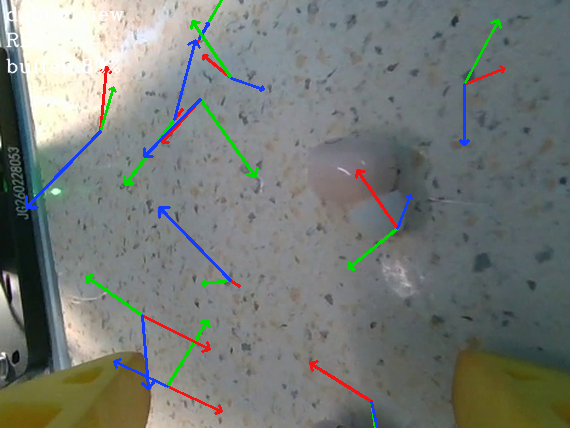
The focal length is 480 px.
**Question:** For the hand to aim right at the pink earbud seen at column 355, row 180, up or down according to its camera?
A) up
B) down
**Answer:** A

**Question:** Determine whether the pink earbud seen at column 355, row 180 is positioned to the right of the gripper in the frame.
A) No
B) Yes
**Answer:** B

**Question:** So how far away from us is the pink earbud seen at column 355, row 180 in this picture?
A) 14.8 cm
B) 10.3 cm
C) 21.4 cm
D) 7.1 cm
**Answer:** B

